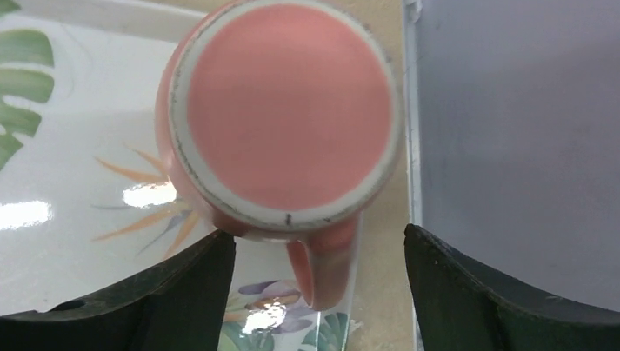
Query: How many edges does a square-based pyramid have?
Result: Eight edges
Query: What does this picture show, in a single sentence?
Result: It shows a pink mug over a white tray with a leaf and flower print, with two dark gripper fingers near the mug's handle.
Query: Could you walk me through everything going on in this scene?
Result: A pink mug with a pale ring around its flat round face is in view above a glossy white tray decorated with leaves and flowers. Two dark gripper fingers reach in from the bottom edge, one on each side of the mug's handle. A tan surface shows beside the tray, and a plain grey area with a pale edge fills the right side.
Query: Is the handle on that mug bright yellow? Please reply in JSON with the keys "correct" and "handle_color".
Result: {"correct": false, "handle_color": "pink"}
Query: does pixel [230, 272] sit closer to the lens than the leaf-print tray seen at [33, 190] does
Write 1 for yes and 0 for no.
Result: 1
